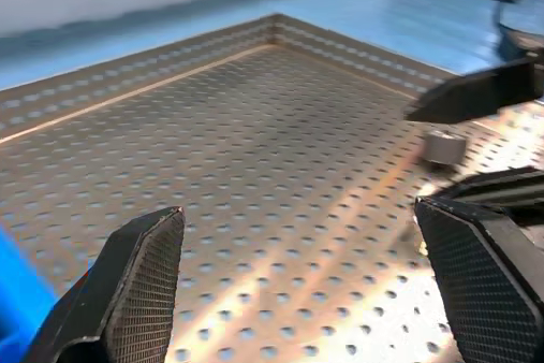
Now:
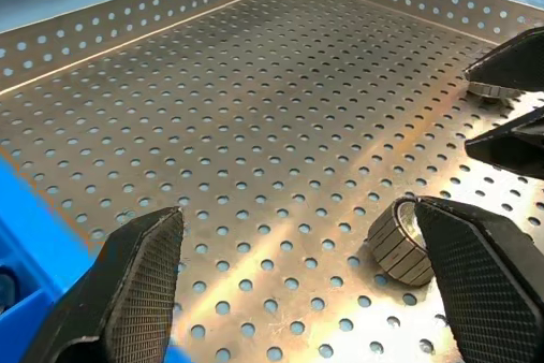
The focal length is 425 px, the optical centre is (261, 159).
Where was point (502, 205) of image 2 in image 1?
hidden
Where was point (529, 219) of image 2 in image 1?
hidden
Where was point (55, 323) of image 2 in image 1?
on the gripper
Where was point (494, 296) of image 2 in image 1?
on the gripper
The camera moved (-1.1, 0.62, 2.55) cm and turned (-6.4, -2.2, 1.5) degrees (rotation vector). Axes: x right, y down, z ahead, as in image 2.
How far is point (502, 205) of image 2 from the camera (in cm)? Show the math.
In image 1: hidden, so can't triangulate
Estimated depth ≈ 24.3 cm
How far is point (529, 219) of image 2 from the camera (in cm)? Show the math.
In image 1: hidden, so can't triangulate
Estimated depth ≈ 23.5 cm
